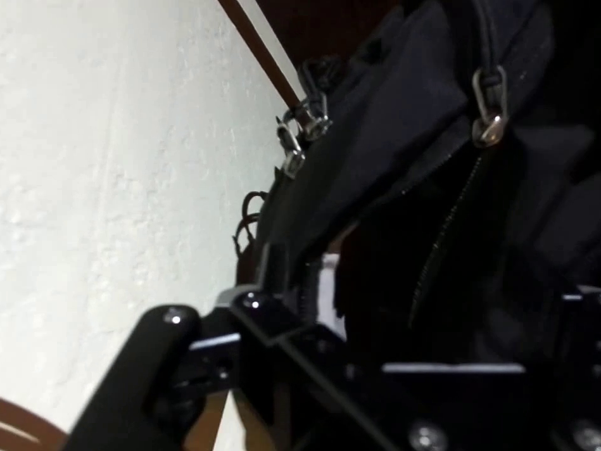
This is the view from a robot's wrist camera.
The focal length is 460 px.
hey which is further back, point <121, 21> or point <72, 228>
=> Point <121, 21>
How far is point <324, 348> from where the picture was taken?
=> Around 9.3 centimetres
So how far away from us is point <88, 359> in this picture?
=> Around 16.2 centimetres
